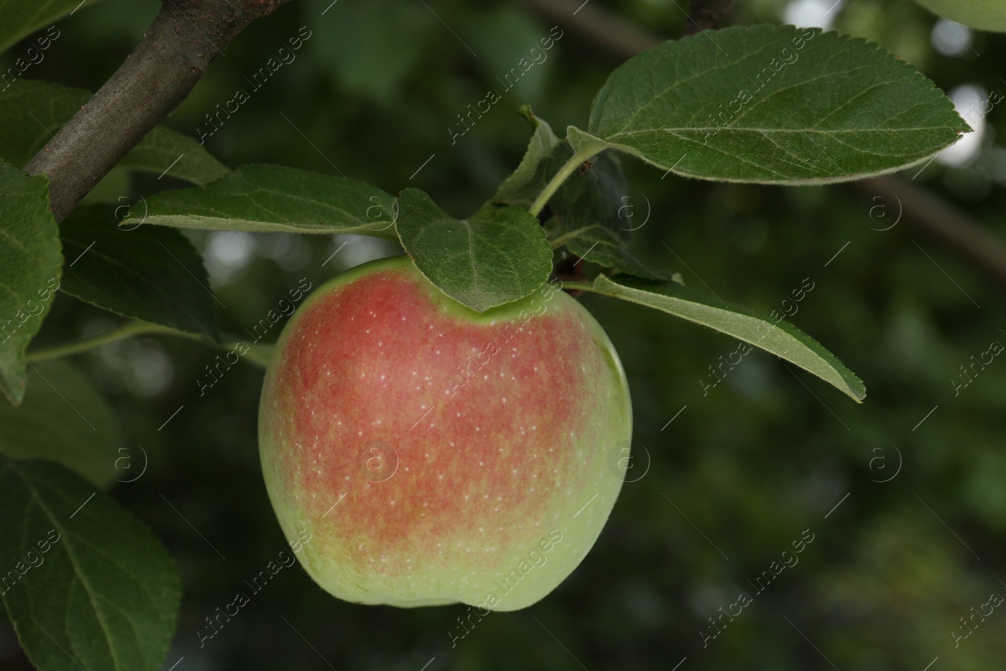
Input: Work out which of the green leaf located at column 772, row 107 and the point at column 23, row 485 is closer to the camera.
Output: The green leaf located at column 772, row 107
Input: Work out how far the apple located at column 440, row 441 is from the camera's viewpoint.
Output: Approximately 23.7 centimeters
Input: Given 10 centimeters, is the point at column 420, row 339 nearer the camera than that? (yes/no)
Output: No
Input: Under 50 centimeters from the camera, the point at column 501, row 503? (yes/no)
Output: Yes
Input: Depth of the point at column 752, row 144 from the viewer?
Output: Approximately 23.2 centimeters
Input: Length of the straight line joining the apple located at column 440, row 441 and the green leaf located at column 772, row 107?
Output: Approximately 9.3 centimeters
Input: Can you estimate how far the point at column 752, row 144 is from the point at column 501, row 503?
Output: Approximately 8.6 centimeters
Input: How far is the point at column 420, row 339 away from the point at column 23, row 485?
Output: Approximately 11.4 centimeters
